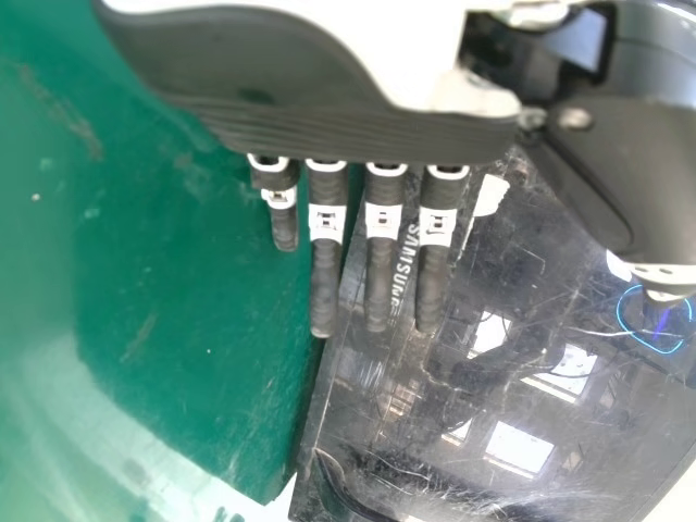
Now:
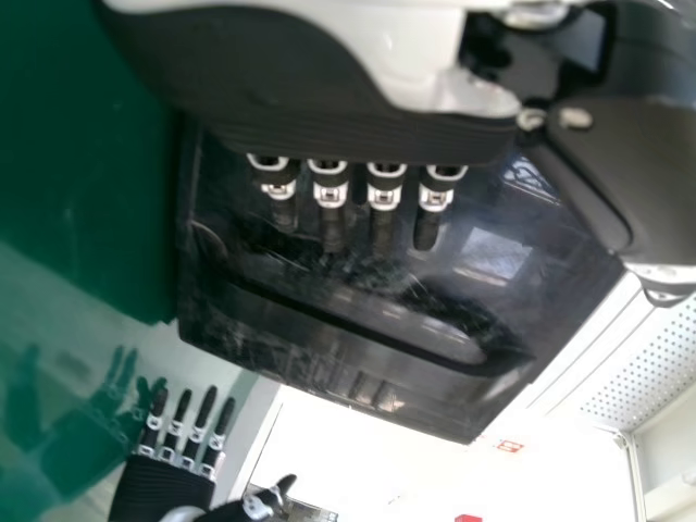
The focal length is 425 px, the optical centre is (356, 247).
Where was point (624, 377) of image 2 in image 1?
out of view
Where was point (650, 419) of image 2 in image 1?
out of view
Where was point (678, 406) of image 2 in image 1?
out of view
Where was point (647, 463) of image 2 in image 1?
out of view
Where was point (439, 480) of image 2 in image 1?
out of view
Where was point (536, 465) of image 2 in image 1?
out of view
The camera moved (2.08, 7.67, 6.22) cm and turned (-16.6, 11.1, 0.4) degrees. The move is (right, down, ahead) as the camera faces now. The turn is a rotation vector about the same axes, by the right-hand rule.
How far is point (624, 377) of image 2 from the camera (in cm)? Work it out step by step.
Match in image 1: out of view, so can't triangulate
Estimated depth ~ 67.4 cm
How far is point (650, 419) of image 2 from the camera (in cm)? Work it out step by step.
Match in image 1: out of view, so can't triangulate
Estimated depth ~ 72.2 cm
